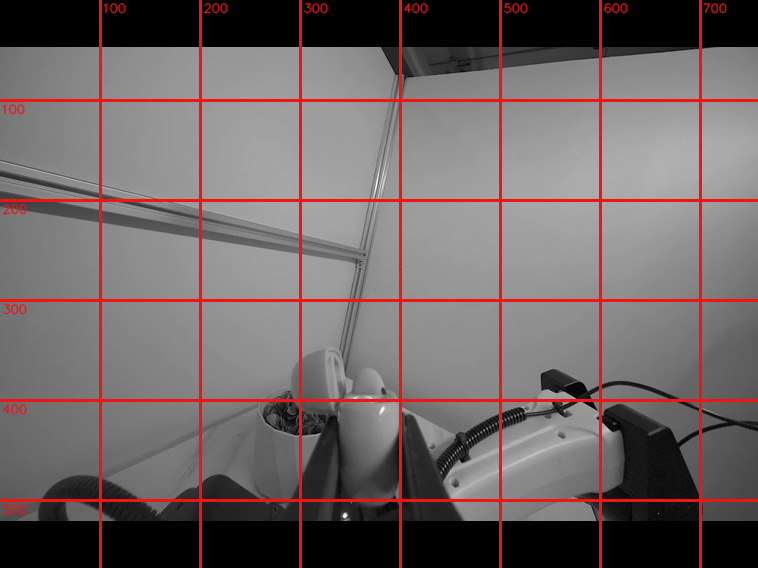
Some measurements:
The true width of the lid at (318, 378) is nineteen millimetres.
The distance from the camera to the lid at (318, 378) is eighty-nine millimetres.
